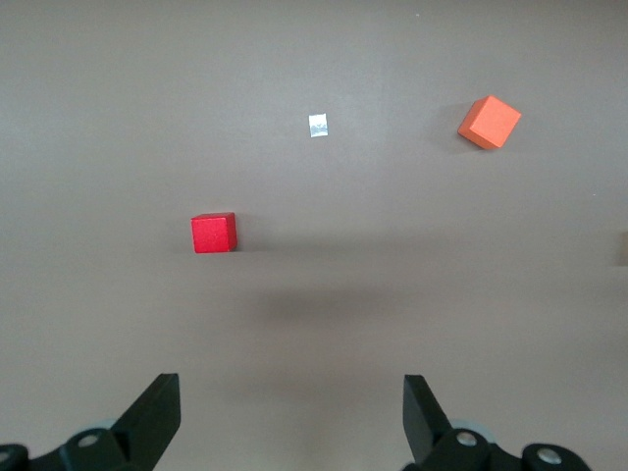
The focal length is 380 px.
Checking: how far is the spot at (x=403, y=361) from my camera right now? 600 mm
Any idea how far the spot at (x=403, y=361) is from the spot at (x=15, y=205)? 639 mm
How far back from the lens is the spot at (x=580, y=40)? 509 mm
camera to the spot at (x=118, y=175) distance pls 554 mm
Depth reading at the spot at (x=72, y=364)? 612 mm
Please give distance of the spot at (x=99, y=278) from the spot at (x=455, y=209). 549 mm
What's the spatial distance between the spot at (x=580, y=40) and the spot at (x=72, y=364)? 894 mm
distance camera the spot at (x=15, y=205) 565 mm
